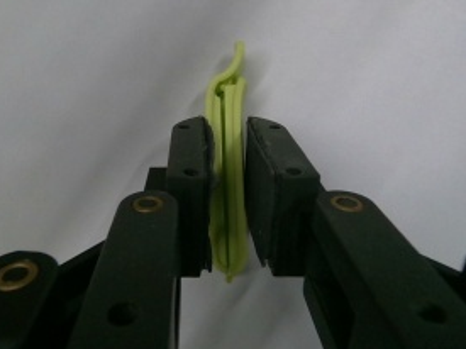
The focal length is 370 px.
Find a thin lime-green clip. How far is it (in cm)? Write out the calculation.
Pixel: (227, 85)
Edge pixels: (225, 72), (227, 280)
Apparent span = √((227 - 225)² + (280 - 72)²) = 208 px
Physical span ≈ 5.9 cm
Depth = focal length × physical span / apparent span = 370 × 5.9 / 208 = 10.5 cm
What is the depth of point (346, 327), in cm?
6.4
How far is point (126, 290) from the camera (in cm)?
5.1
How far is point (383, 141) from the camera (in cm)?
10.8
